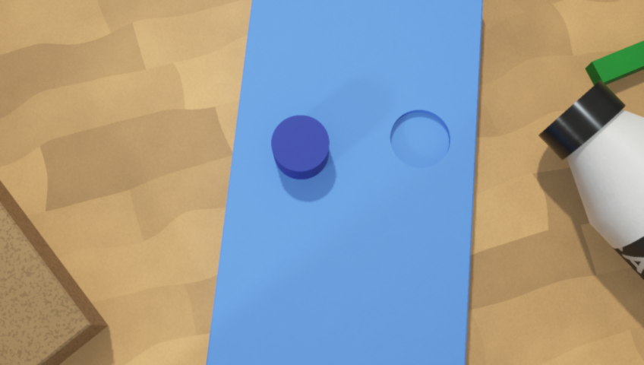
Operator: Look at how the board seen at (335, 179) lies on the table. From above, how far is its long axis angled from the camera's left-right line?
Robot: 85 deg
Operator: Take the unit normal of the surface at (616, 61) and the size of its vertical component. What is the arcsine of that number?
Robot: 90 deg
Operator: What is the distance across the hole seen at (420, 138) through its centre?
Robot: 0.023 m
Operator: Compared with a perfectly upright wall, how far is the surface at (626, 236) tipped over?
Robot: 19 deg
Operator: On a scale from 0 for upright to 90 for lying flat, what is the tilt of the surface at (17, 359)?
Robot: 90 deg
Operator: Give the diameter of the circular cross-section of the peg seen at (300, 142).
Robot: 0.021 m
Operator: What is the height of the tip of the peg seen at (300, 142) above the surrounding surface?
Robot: 0.014 m
